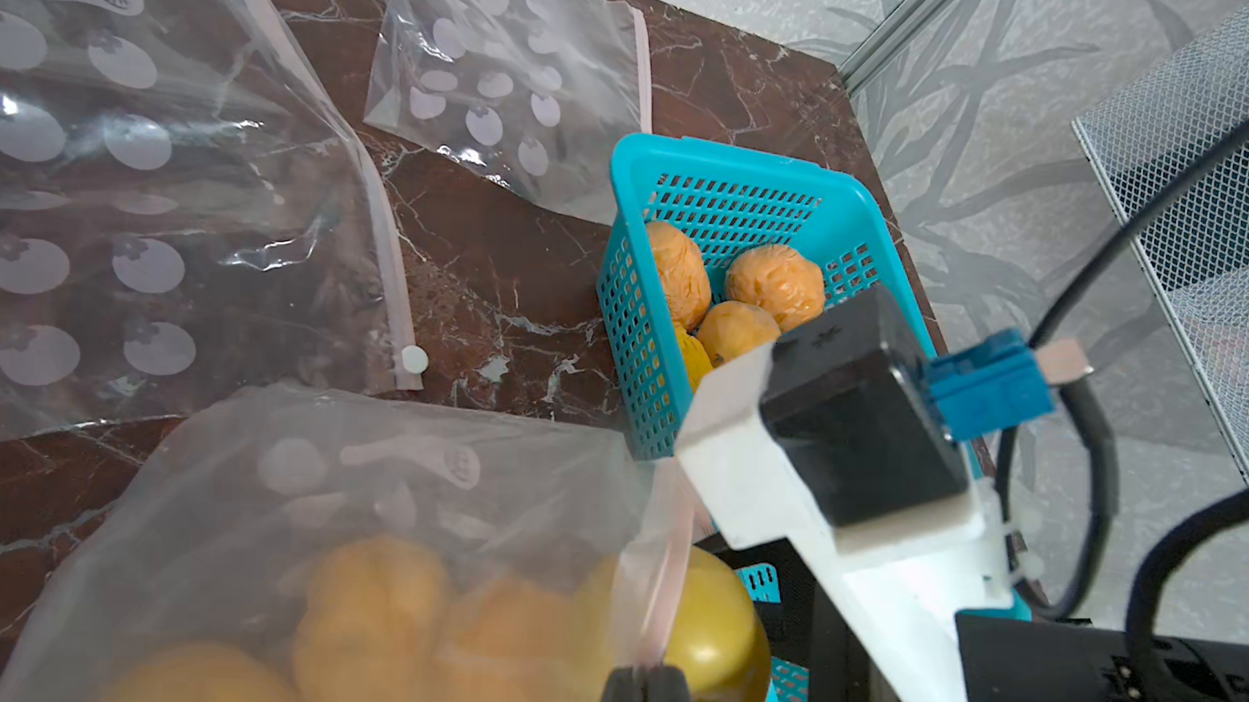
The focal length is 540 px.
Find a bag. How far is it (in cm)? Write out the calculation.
Location: (508, 64)
Edge pixels: (384, 19), (649, 126)
Size in the image = sqrt((649 - 384)^2 + (126 - 19)^2) = 286 px
Actual size ≈ 22.2 cm
Distance from the camera = focal length * actual size / size in the image = 540 * 22.2 / 286 = 41.9 cm
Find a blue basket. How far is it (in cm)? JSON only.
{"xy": [738, 198], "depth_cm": 39.7}
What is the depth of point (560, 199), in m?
0.41
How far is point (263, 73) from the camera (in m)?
0.31
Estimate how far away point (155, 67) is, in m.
0.28
